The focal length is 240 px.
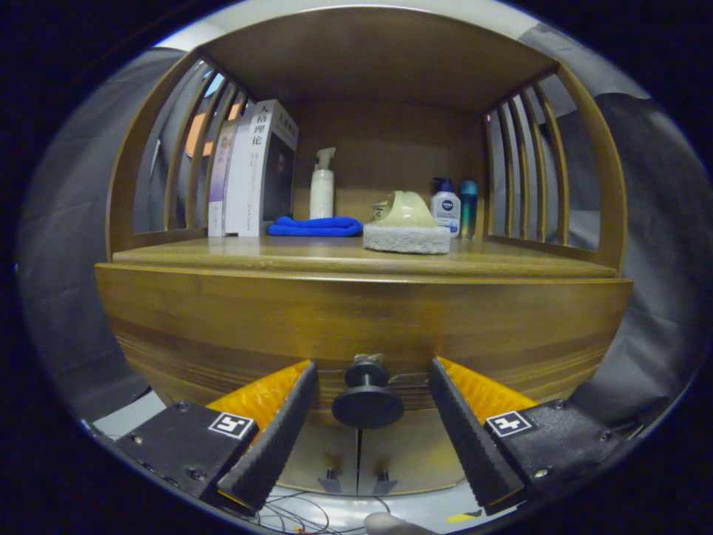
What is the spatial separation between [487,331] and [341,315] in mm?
99

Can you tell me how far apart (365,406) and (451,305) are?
8.5 centimetres

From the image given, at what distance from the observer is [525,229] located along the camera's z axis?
325 mm

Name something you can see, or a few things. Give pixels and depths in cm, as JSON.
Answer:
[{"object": "countertop stand books", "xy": [252, 171], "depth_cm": 31.2}, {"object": "white pump bottle", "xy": [321, 186], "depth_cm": 43.0}, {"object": "round black knob", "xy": [367, 397], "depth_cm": 10.6}, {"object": "folded blue cloth", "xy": [315, 227], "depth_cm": 35.0}, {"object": "pale green holder", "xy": [406, 227], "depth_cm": 17.6}]

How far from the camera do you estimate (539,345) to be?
0.141 metres

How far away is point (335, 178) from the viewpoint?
18.52 inches

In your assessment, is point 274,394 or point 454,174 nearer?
point 274,394

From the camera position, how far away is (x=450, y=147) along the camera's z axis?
44.4cm

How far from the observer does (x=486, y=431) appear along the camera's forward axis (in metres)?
0.058

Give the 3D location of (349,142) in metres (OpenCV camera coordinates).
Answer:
(-0.020, -0.310, 0.451)

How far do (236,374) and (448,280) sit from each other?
175 mm

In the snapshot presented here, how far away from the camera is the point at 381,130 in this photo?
1.450 feet

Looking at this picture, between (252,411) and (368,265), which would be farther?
(368,265)

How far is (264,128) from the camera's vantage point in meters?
0.295

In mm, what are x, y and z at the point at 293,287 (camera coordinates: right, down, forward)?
(-37, 14, 137)

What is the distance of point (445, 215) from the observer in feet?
1.461

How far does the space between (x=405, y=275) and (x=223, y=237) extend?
0.291 metres
